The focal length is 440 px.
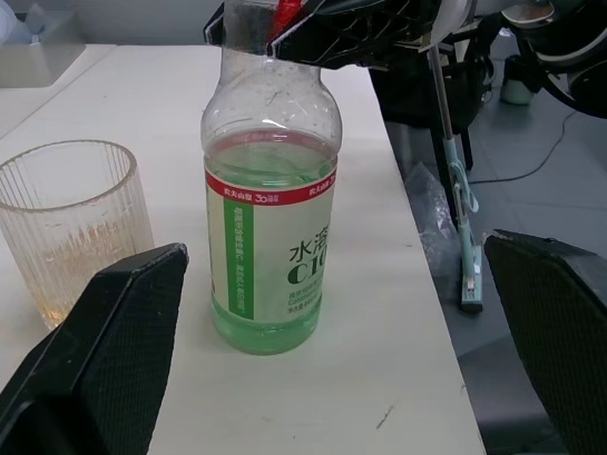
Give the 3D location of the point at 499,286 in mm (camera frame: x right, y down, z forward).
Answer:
(43, 13, 97)

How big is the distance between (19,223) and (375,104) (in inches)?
16.59

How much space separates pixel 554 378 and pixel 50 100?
57.3 centimetres

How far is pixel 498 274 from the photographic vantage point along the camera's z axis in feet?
0.318

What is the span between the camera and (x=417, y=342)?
0.253 m

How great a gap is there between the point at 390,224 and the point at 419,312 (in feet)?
0.288

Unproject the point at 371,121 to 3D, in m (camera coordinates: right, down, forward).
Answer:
(0.075, -0.117, 0.482)

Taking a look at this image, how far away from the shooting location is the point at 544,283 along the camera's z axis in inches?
3.09

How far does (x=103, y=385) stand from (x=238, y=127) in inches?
4.99

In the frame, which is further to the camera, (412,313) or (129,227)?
(412,313)

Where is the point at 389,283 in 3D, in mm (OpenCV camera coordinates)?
(56, 36, 290)

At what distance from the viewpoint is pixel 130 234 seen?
0.712 feet

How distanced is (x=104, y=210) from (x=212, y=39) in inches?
3.59

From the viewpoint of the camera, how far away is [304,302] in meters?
0.227

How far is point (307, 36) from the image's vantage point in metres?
0.151

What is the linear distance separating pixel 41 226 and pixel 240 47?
0.115 m

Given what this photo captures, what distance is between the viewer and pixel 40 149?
8.84 inches

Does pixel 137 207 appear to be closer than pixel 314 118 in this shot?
No

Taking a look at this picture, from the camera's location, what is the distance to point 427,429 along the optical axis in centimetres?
21.3

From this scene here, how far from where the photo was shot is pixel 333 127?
184mm

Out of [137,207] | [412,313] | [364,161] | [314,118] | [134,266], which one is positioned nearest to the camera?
[134,266]

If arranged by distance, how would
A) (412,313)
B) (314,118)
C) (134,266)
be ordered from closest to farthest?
(134,266)
(314,118)
(412,313)

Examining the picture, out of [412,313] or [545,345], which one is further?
[412,313]
